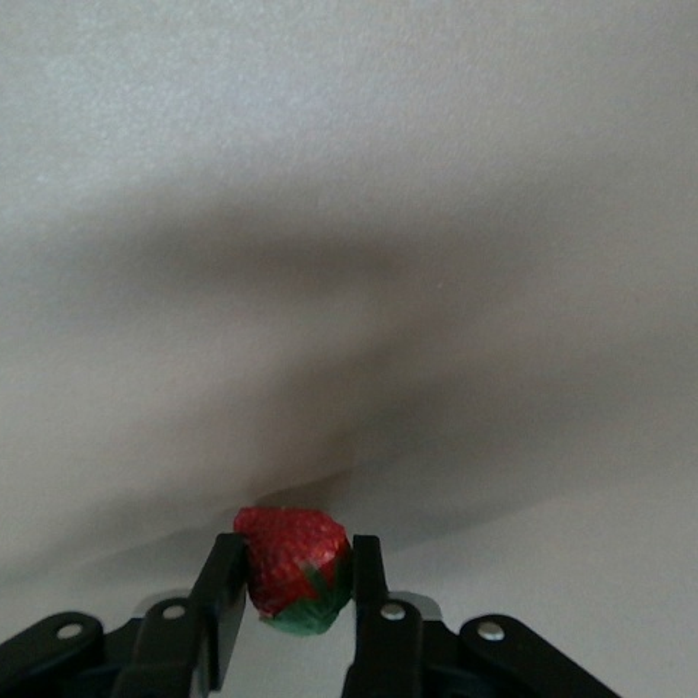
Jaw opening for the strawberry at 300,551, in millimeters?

25 millimeters, roughly.

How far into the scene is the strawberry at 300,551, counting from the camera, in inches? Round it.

I'd say 5 inches.

